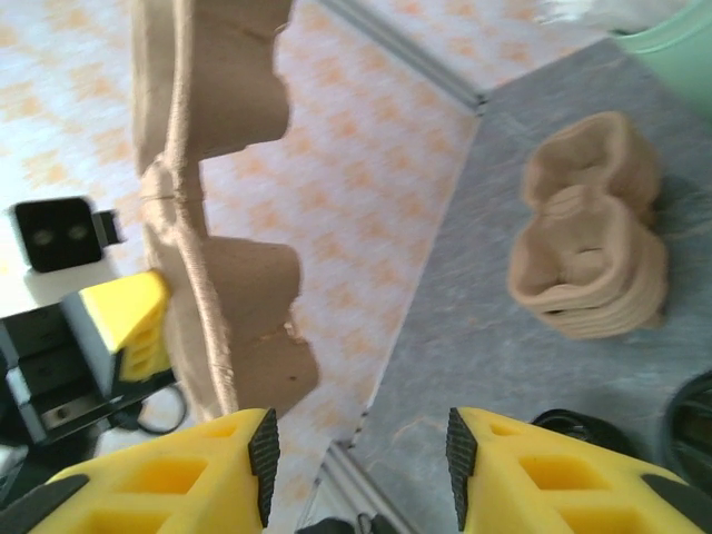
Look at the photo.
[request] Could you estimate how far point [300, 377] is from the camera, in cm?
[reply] 16.6 cm
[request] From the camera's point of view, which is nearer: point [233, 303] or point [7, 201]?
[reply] point [233, 303]
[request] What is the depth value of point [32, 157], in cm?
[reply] 60.0 cm
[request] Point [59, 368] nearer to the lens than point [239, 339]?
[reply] no
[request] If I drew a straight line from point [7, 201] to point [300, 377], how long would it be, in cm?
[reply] 64.0 cm
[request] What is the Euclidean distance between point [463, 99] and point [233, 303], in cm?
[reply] 84.1 cm
